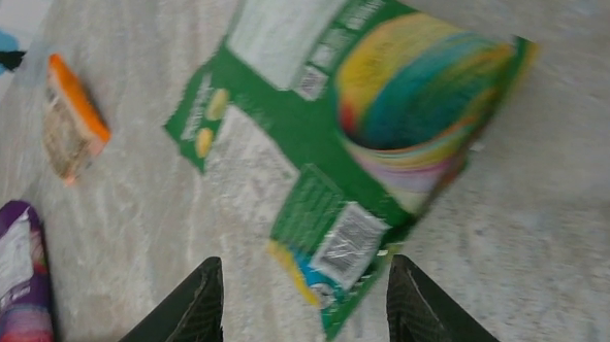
Query: If you kept only the pixel columns with index above width / 2, would the purple packet near x=6, y=261 still be visible?
Result: no
Query: Someone says the purple packet near x=6, y=261 is farther from the camera than the green packet near x=341, y=103. Are they right?
Result: yes
Query: If you spun the picture half a turn, which of the green packet near x=341, y=103 or the purple packet near x=6, y=261 would sit higher in the frame?
Result: the purple packet
Query: Which direction should the purple packet near x=6, y=261 be pushed, toward the camera or away from the camera, so it ends up the same distance from the lens as the green packet near x=341, y=103?
Result: toward the camera
Query: Someone faces the lens and wants the purple packet near x=6, y=261. Starting from the green packet near x=341, y=103, which way should they reach, their left or right?
Result: right
Query: With a gradient filter shading the lower part of the frame, which of the green packet near x=341, y=103 or the purple packet near x=6, y=261 receives heavier shading?
Result: the purple packet
